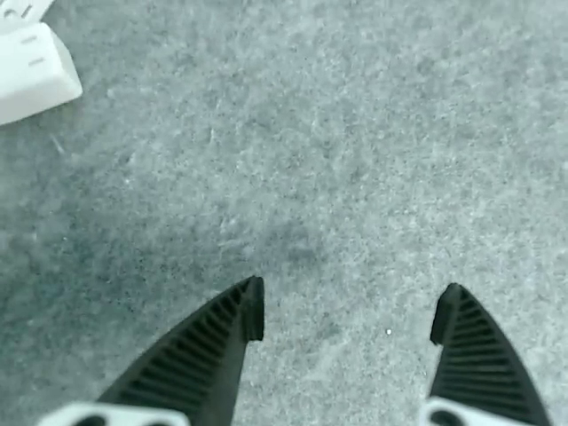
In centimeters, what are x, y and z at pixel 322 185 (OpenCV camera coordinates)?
(1.3, -1.3, 18.1)

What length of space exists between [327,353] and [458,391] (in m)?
0.10

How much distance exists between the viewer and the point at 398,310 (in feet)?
0.59

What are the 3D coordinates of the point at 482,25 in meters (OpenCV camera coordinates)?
(0.087, -0.087, 0.186)

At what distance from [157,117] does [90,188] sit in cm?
4.4

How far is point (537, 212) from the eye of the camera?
0.592ft

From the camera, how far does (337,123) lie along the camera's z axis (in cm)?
18.4

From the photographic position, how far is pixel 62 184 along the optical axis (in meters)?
0.18

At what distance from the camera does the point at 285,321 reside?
179mm

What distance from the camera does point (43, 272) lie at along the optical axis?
181 millimetres

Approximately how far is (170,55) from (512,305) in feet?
0.63

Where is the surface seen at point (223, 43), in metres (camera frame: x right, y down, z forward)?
(-0.033, -0.080, 0.188)

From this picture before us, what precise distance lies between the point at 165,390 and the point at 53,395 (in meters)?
0.13

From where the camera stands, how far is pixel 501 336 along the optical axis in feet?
0.31

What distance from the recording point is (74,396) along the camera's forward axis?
0.584 ft

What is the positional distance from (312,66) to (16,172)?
0.475 feet

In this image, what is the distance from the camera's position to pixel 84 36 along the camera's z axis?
188 millimetres
